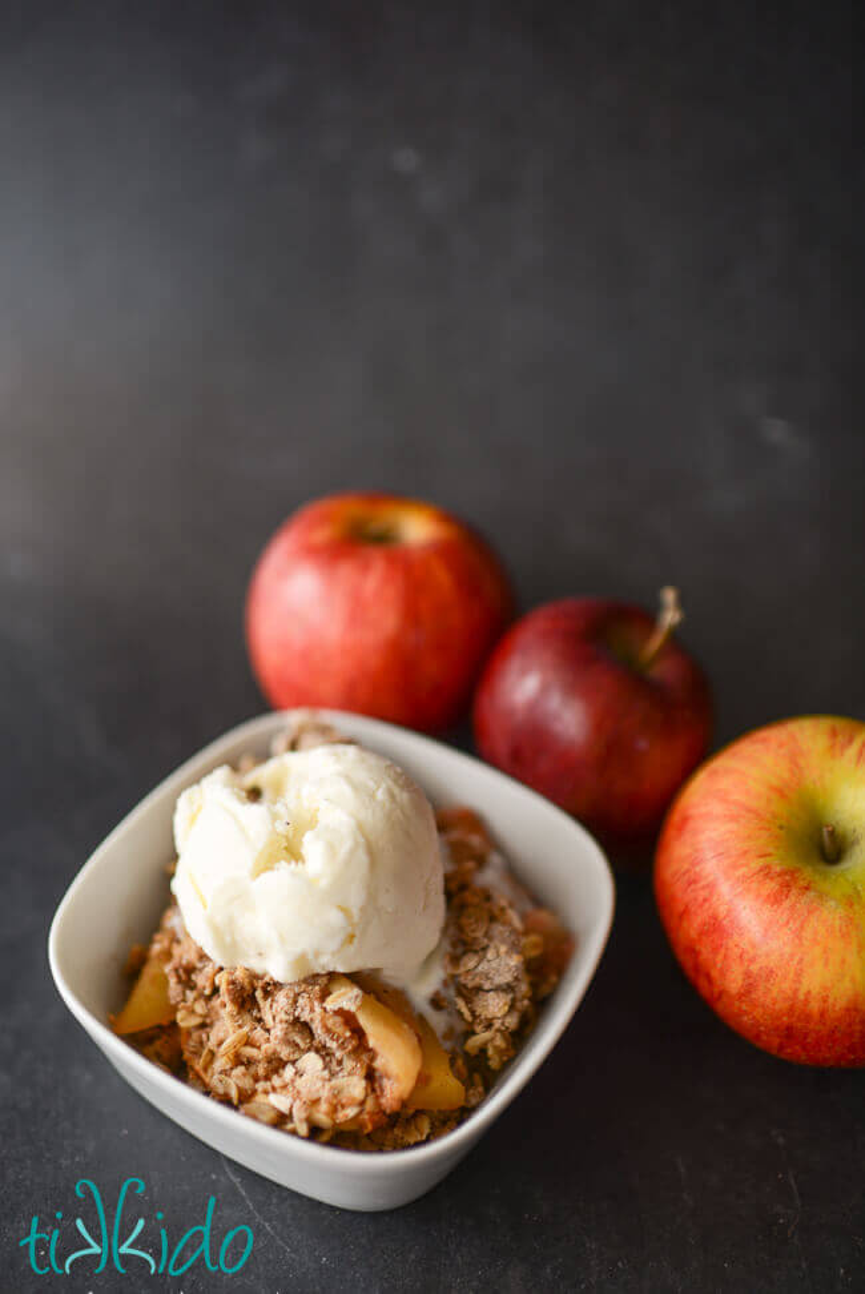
which nearer the cooked apple slice seen at column 382, row 1040 or the red apple seen at column 374, row 609: The cooked apple slice.
the white square bowl seen at column 140, row 903 grasp width: 12 cm.
the red apple seen at column 374, row 609 width (real): 7 cm.
true width of the scoop of vanilla ice cream seen at column 310, row 867: 6 cm.
true width of the dessert in bowl seen at column 358, row 953: 11 cm.
